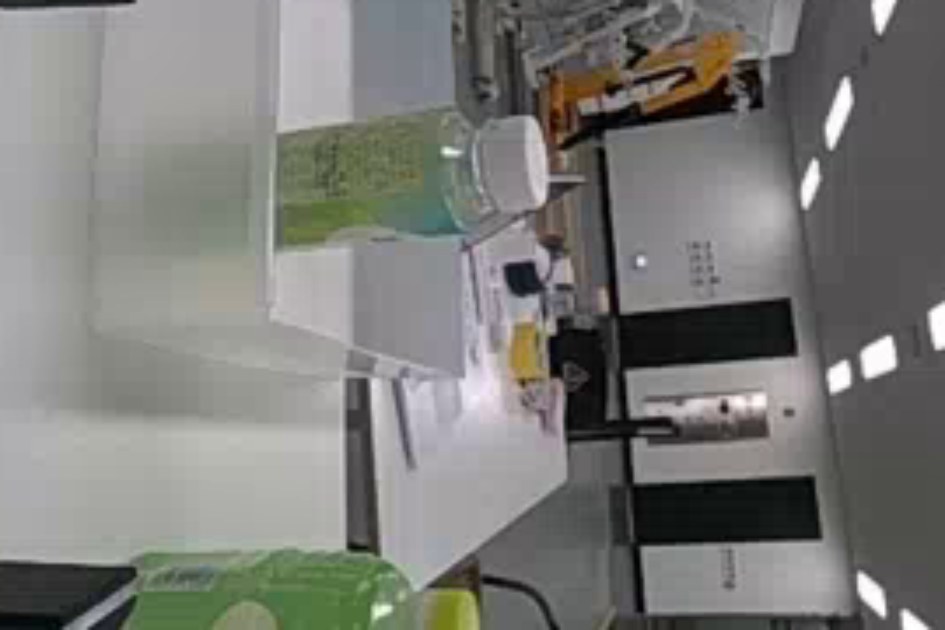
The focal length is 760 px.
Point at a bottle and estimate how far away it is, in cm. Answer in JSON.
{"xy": [407, 173], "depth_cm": 31.2}
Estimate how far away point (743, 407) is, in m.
9.58
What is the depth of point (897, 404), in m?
6.47
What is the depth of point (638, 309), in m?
9.69
